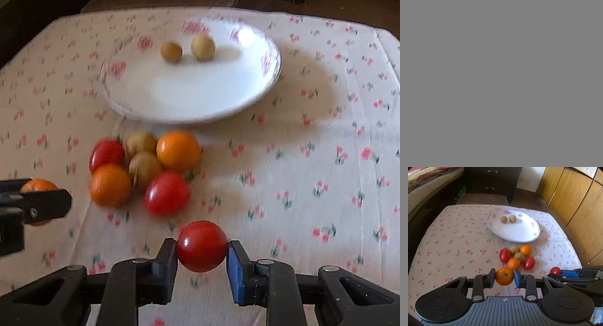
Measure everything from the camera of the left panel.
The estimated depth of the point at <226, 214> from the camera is 22.7 centimetres.
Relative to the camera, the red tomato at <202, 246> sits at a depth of 13.3 centimetres.
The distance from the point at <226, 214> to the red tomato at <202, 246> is 9.6 centimetres.
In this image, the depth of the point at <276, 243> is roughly 20.9 centimetres.
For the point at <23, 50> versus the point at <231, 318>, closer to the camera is the point at <231, 318>.
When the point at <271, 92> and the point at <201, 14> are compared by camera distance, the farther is the point at <201, 14>.
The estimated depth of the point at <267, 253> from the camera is 20.6 centimetres.
